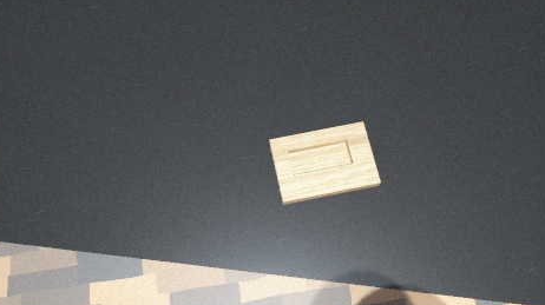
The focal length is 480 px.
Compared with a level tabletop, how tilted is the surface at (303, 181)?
Approx. 0°.

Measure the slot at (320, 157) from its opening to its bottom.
Approx. 0.006 meters.

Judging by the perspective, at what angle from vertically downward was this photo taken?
Approx. 19°.

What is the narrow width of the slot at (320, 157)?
Approx. 0.019 meters.

